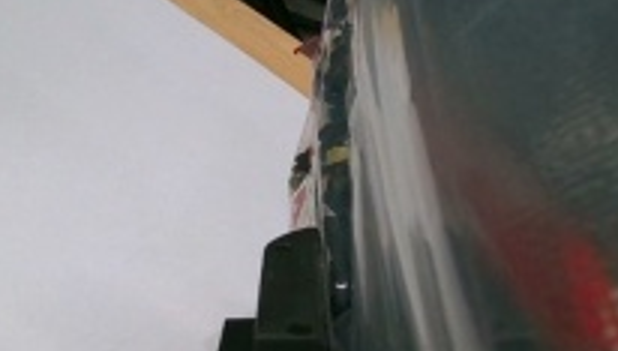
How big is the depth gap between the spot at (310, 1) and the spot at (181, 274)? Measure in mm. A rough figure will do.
roughly 1495 millimetres

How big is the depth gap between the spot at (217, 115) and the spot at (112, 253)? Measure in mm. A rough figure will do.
roughly 109 millimetres

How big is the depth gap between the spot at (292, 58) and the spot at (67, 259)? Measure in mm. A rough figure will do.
roughly 201 millimetres

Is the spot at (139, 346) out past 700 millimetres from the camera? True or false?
false

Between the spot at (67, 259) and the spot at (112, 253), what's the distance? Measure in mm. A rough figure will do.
roughly 28 millimetres

